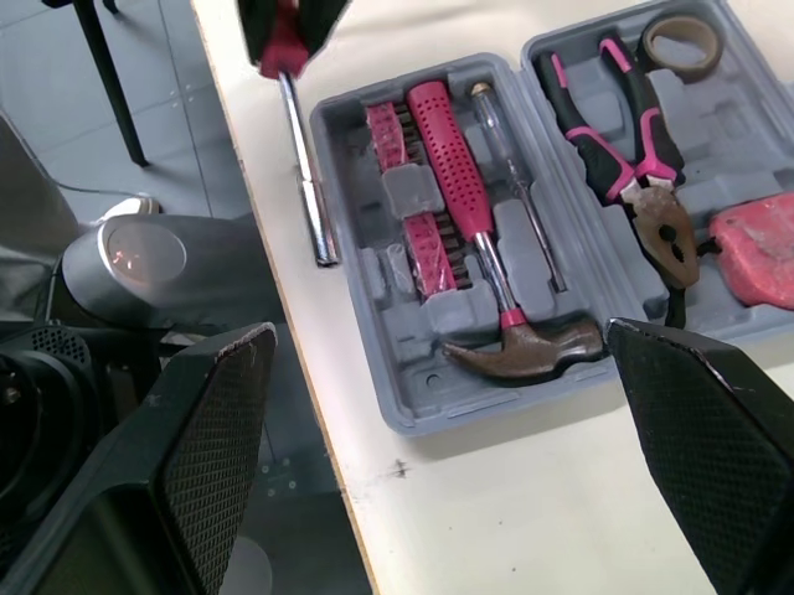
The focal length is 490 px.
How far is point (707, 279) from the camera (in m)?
0.24
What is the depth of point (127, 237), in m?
0.35
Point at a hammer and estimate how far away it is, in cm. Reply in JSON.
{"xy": [530, 353], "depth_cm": 23.0}
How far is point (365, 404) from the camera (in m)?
0.25
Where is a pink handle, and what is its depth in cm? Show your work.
Location: (453, 164)
Edges: (433, 167), (469, 153)
Span in pixels = √((469 - 433)² + (167 - 153)²) = 39 px
Real span ≈ 2.1 cm
Distance = focal length × real span / span in pixels = 490 × 2.1 / 39 = 26.4 cm
